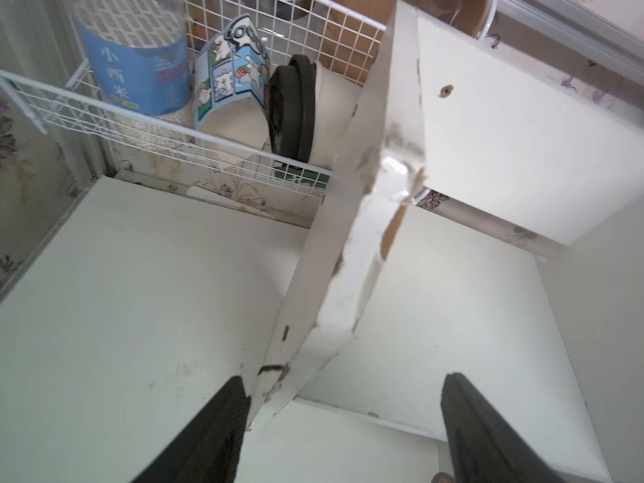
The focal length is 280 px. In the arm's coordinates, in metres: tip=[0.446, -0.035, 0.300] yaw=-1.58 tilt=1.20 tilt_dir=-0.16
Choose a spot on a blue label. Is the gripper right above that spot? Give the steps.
Blue label: at (143, 76)
Spot straight below the gripper: (250, 451)
Error right in the image ≈ -0.130 m
Error up in the image ≈ 0.162 m
Image right, in the arm's axes = (cos(yaw), sin(yaw)) = (cos(-1.58), sin(-1.58)) = (-0.009, -1.000)
Image up, in the arm's axes = (-sin(yaw), cos(yaw)) = (1.000, -0.009)
Move = error right × image right + error up × image up = -0.130 × (-0.009, -1.000) + 0.162 × (1.000, -0.009) = (0.163, 0.129) m
Target = tip + move = (0.446, -0.035) + (0.163, 0.129) = (0.609, 0.094) m
Length of the move = √(0.163² + 0.129²) = 0.208 m
Lined up (within 0.02 m)? 0.208 ≥ 0.02, so no
